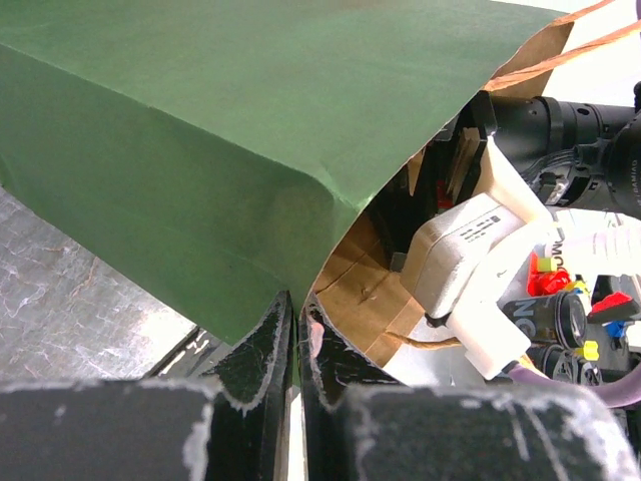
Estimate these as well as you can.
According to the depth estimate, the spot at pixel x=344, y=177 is 11 cm from the camera.
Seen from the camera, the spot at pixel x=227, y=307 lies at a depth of 17 cm.
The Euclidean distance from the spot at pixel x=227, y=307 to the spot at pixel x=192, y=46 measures 10 cm.
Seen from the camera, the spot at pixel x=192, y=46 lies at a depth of 17 cm.
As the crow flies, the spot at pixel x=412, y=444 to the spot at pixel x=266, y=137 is 10 cm.
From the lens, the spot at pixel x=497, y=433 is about 3 cm away.
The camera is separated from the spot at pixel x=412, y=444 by 3 cm.
